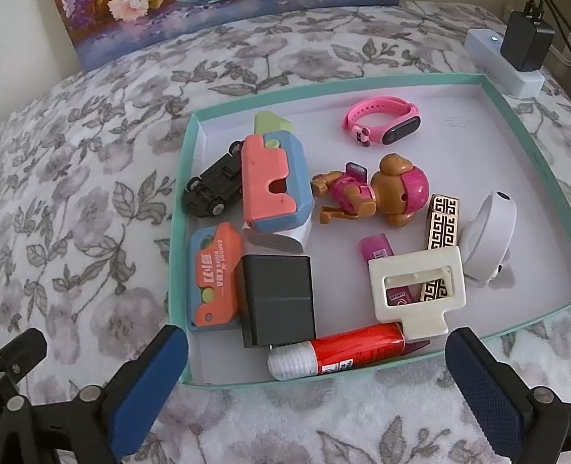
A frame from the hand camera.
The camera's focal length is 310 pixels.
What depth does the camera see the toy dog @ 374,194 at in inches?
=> I'd say 7.5in.
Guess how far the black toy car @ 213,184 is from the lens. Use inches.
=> Around 8.9in.
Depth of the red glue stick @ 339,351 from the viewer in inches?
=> 6.0in from the camera.
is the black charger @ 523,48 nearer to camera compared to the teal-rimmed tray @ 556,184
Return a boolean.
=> False
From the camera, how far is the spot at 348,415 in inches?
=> 6.4in or so.
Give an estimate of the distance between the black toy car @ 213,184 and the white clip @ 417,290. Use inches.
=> ~6.4in
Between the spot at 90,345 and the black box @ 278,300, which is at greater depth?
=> The spot at 90,345 is further.
